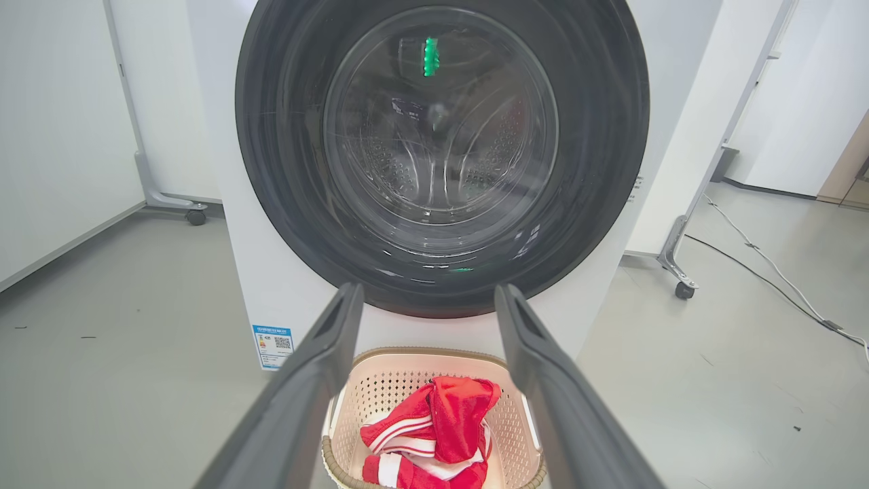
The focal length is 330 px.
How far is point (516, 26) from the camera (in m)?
0.343
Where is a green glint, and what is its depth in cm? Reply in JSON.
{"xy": [430, 55], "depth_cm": 37.7}
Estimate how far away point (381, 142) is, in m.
0.434
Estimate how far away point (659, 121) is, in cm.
39.0
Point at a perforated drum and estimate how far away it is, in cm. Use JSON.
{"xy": [440, 155], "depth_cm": 44.3}
